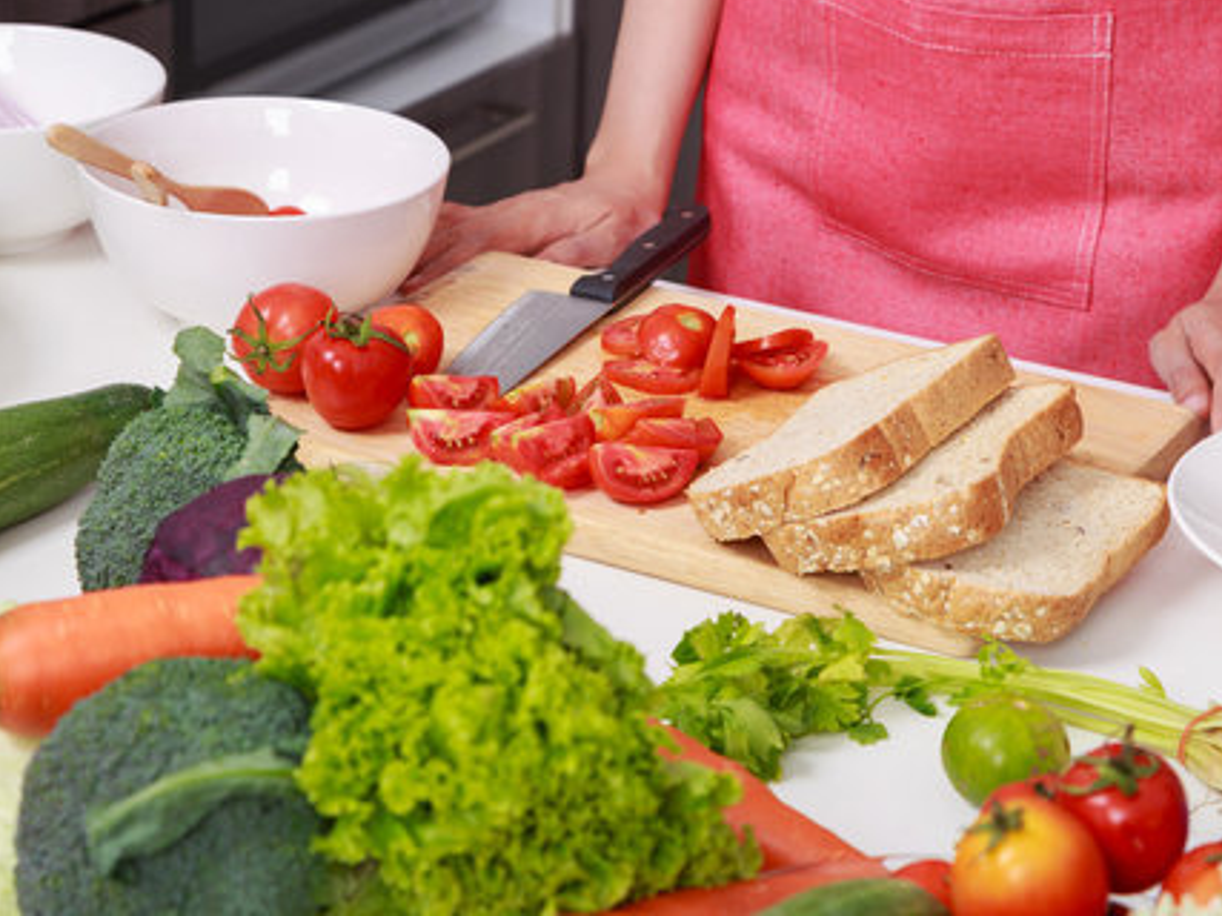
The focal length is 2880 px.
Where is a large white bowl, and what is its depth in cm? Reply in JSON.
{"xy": [284, 167], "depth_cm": 152.8}
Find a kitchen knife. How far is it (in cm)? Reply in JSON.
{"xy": [576, 304], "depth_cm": 146.1}
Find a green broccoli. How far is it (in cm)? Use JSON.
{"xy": [176, 459], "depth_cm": 110.2}
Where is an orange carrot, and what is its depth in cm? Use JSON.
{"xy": [95, 645], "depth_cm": 95.2}
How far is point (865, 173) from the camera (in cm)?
165.3
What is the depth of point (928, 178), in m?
1.633
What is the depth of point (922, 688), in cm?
115.3
